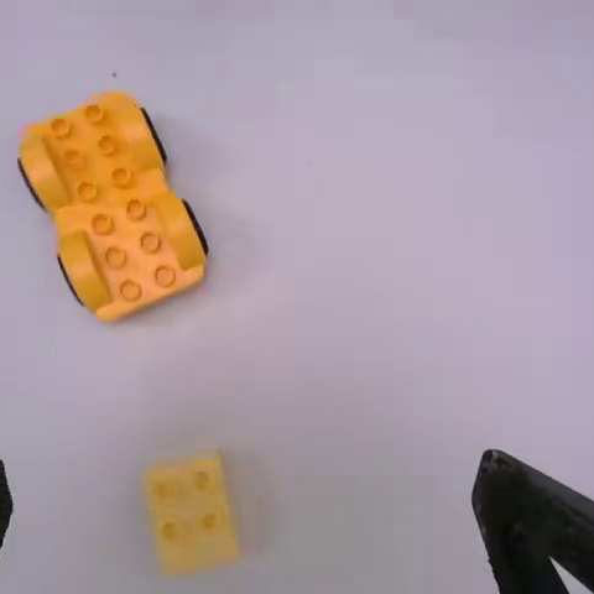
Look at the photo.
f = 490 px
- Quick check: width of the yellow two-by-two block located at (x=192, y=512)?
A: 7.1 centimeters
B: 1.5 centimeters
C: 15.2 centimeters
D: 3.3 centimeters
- D
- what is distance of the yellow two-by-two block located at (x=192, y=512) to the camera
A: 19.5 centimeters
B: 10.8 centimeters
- A
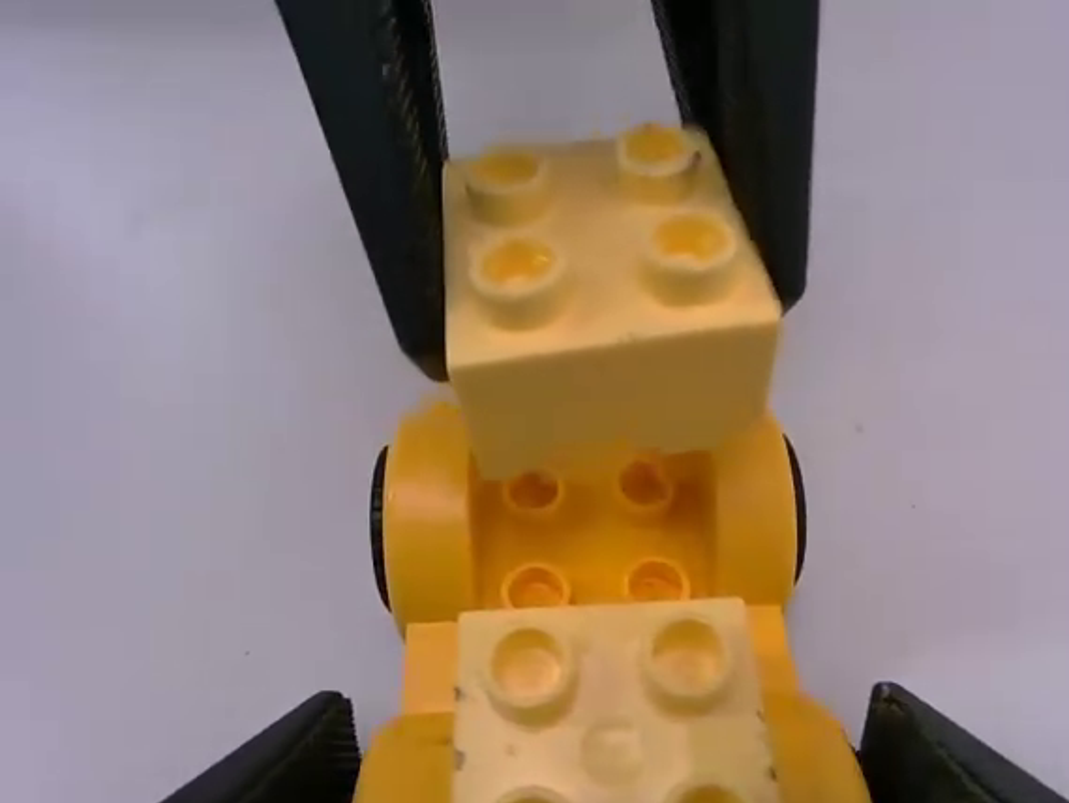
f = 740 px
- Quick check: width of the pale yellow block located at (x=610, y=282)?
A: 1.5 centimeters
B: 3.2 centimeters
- B
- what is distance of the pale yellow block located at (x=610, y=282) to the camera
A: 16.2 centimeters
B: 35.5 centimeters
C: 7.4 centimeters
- C
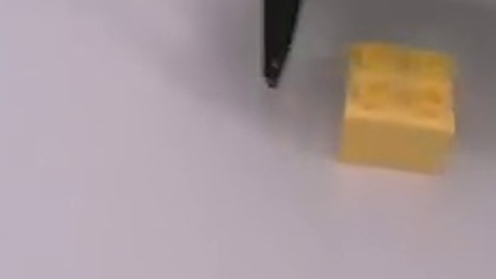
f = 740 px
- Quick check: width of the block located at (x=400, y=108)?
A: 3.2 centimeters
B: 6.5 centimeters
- A
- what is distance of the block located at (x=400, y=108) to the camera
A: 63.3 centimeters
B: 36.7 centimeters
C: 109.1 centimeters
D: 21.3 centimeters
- D
